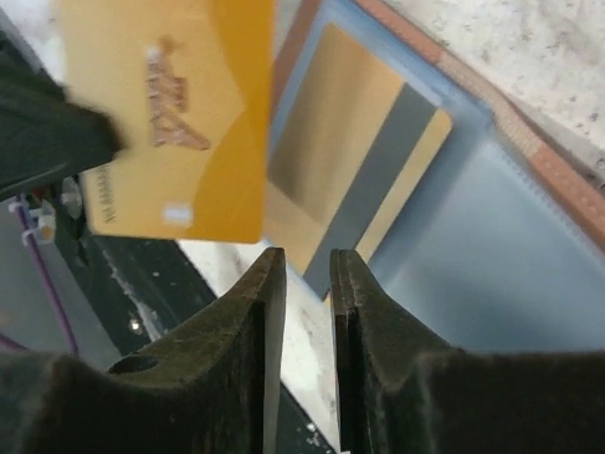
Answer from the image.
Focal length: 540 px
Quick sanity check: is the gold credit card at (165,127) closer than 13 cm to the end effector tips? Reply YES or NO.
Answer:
YES
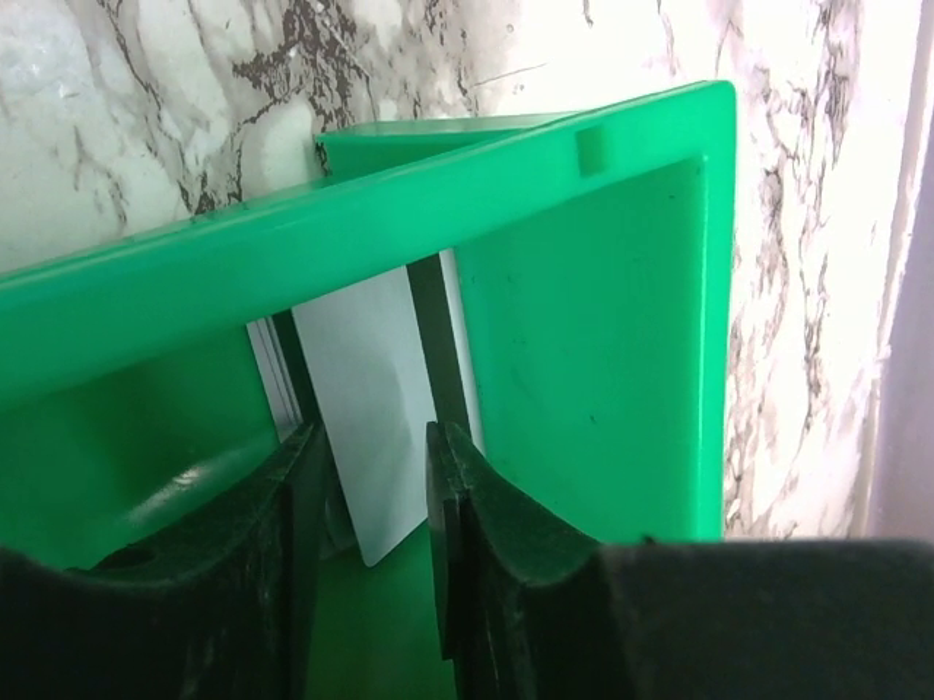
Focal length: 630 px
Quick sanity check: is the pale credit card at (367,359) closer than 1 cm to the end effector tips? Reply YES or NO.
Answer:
NO
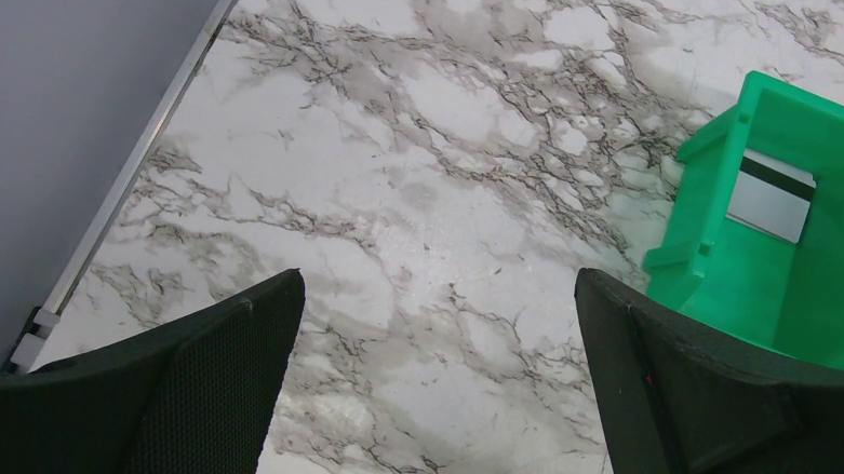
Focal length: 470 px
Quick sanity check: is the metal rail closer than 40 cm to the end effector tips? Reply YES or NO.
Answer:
YES
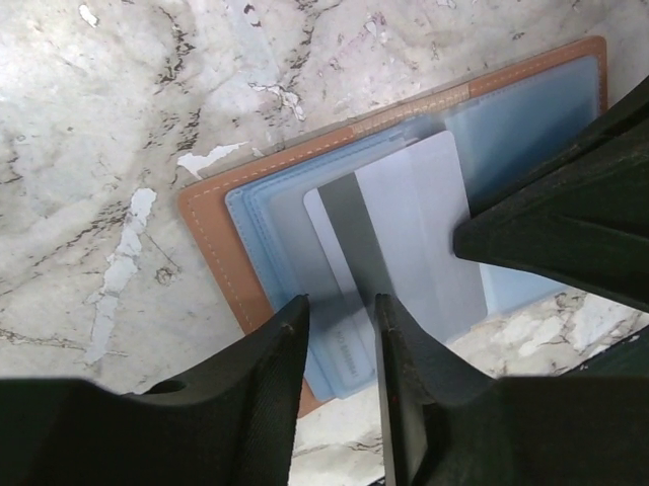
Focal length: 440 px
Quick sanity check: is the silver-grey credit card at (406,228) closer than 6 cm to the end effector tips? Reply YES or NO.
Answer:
YES
